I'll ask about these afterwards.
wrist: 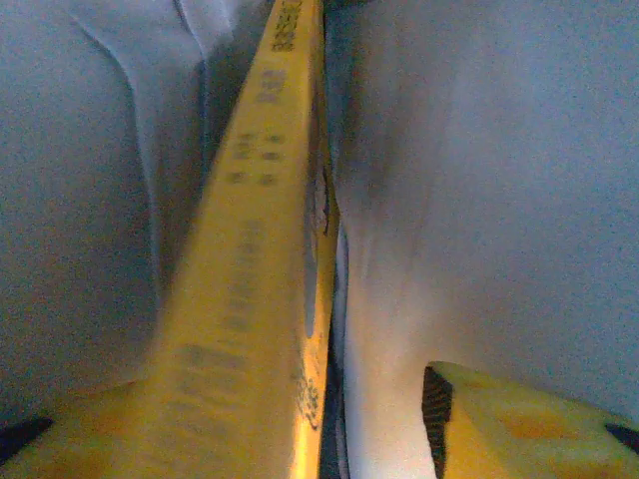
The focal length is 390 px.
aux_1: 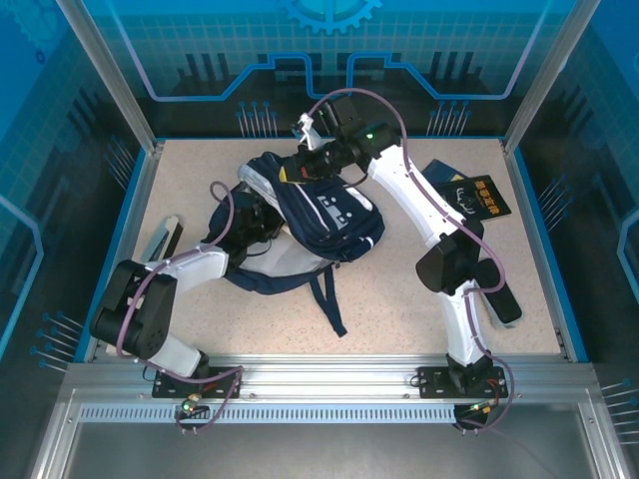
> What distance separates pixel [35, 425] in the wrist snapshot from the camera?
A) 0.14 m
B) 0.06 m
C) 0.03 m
B
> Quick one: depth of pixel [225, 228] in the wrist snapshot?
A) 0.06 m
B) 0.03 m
A
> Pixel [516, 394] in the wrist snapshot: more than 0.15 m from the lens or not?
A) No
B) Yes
A
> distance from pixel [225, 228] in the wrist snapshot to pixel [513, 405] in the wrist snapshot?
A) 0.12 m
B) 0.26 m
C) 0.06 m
C
